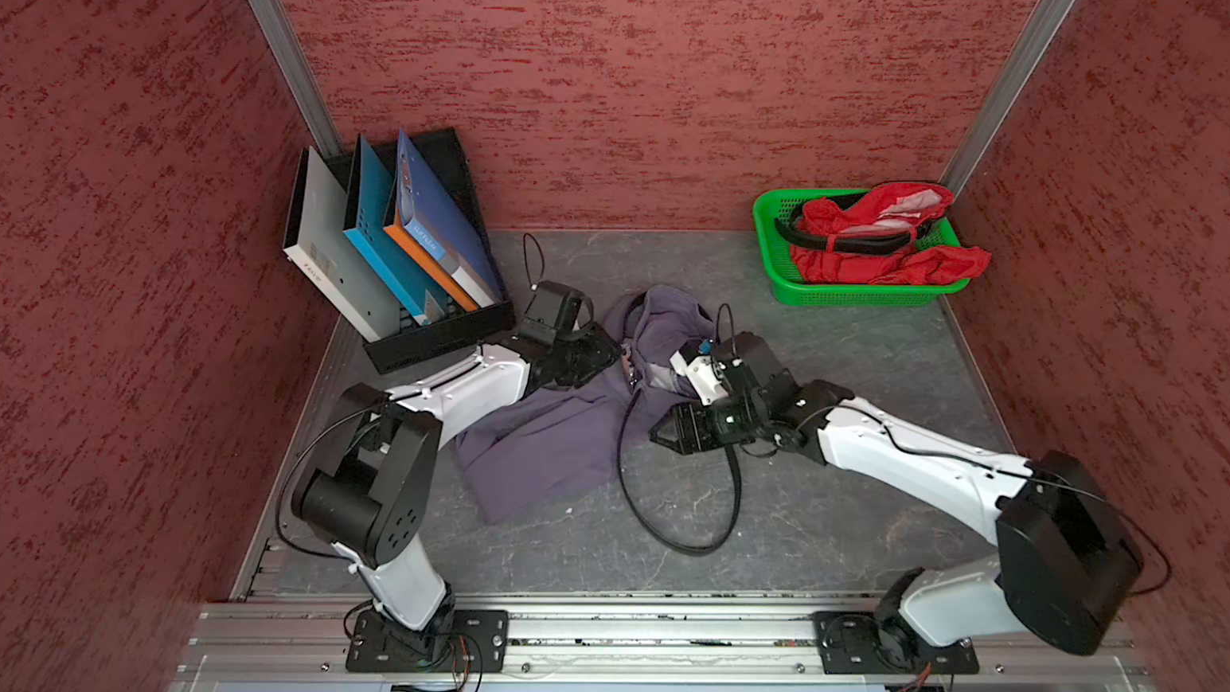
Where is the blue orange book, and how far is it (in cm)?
(427, 228), 84.4 cm
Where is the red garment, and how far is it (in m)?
(814, 215), 1.193 m
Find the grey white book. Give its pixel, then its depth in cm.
(317, 244), 82.7 cm
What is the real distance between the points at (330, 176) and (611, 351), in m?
0.57
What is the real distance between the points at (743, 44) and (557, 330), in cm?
57.1
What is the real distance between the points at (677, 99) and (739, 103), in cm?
11.1
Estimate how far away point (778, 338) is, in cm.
106.2
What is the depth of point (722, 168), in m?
1.14
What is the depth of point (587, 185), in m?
1.17
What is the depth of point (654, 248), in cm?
121.4
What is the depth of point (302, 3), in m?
0.89
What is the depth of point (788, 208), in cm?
119.6
